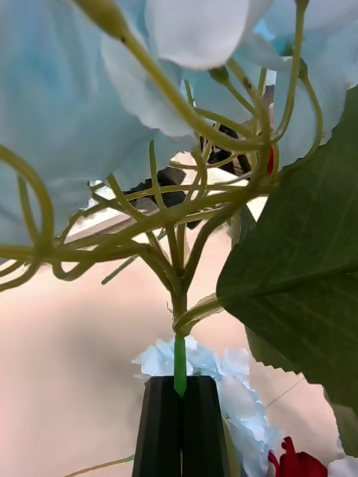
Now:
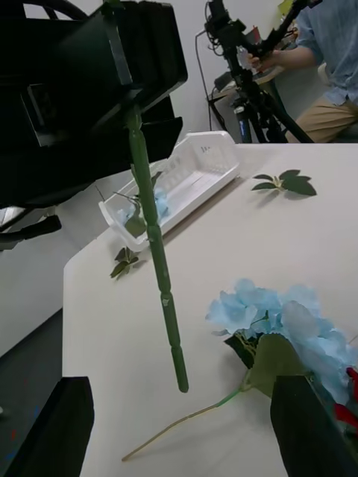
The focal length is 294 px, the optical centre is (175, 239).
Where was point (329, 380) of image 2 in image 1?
[252, 463]
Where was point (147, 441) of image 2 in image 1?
out of view
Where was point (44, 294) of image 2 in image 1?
out of view
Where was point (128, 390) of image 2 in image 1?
[22, 418]
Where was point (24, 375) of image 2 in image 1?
out of view
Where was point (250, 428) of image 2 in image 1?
out of view
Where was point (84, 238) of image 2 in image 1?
out of view
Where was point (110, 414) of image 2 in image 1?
out of view
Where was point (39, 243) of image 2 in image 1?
out of view
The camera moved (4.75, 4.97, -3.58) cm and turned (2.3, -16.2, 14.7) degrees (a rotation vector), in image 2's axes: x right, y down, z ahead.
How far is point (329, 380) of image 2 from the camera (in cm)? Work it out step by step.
Same point in image 1: (252, 463)
Lens distortion: too large to triangulate
Depth by eye ≈ 23.5 cm
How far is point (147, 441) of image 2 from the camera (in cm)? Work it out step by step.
Same point in image 1: out of view, so can't triangulate
Depth by eye ≈ 34.4 cm
